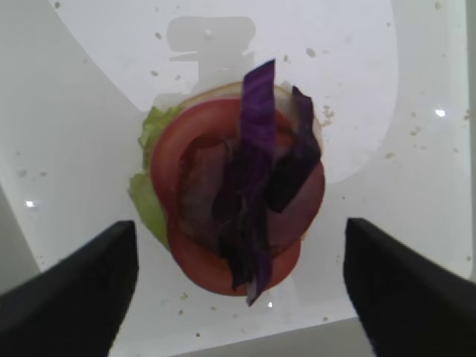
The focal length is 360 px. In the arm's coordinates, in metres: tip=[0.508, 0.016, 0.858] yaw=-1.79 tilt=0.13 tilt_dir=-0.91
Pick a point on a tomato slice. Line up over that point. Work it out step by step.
Tomato slice: pixel (196, 149)
Spot straight below the gripper: (238, 228)
Offset right in the image ≈ -0.015 m
Offset up in the image ≈ 0.025 m
Image right, in the arm's axes = (cos(yaw), sin(yaw)) = (cos(-1.79), sin(-1.79)) = (-0.217, -0.976)
Image up, in the arm's axes = (-sin(yaw), cos(yaw)) = (0.976, -0.217)
Move = offset right × image right + offset up × image up = -0.015 × (-0.217, -0.976) + 0.025 × (0.976, -0.217) = (0.028, 0.009) m
New position = tip + move = (0.508, 0.016) + (0.028, 0.009) = (0.536, 0.025) m
Length of the move = √(0.028² + 0.009²) = 0.029 m
Lined up before the move (within 0.02 m)? 0.029 ≥ 0.02, so no
